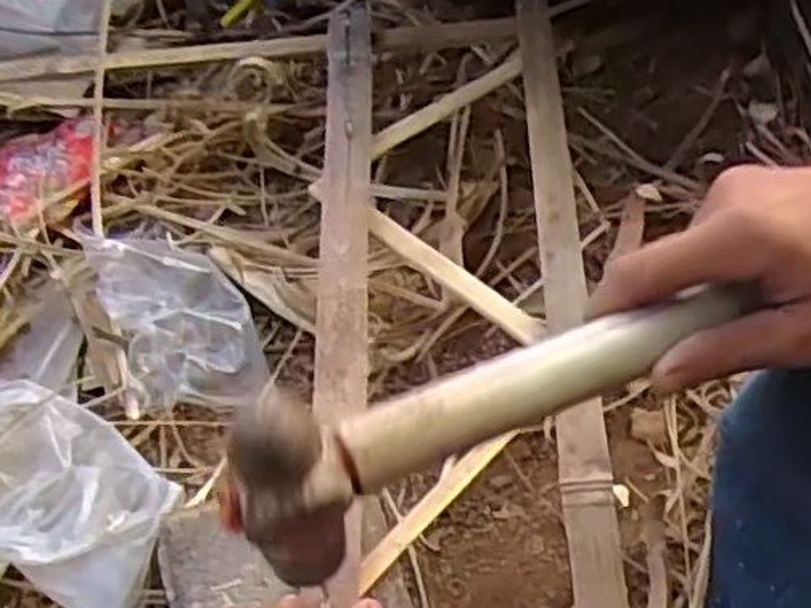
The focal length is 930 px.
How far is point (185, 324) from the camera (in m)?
0.494
